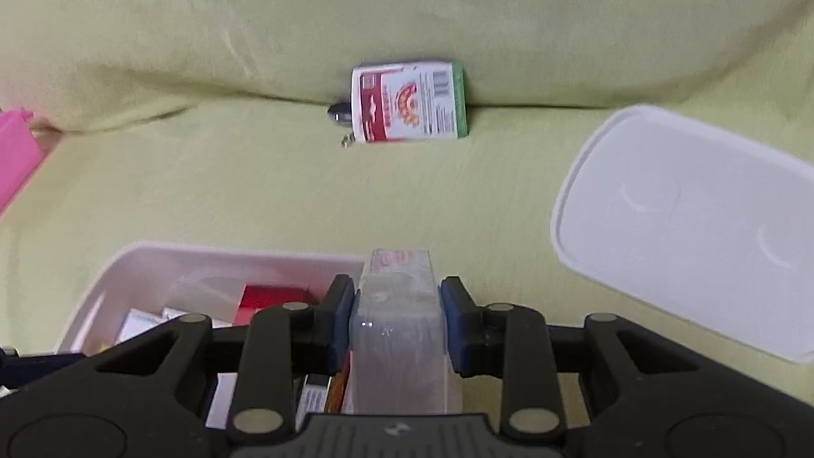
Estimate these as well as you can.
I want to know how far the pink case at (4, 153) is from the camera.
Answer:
27.1 inches.
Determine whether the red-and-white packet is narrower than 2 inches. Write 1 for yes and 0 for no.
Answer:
0
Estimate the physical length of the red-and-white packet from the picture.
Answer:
5.0 inches.
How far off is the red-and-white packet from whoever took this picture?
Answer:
20.1 inches.
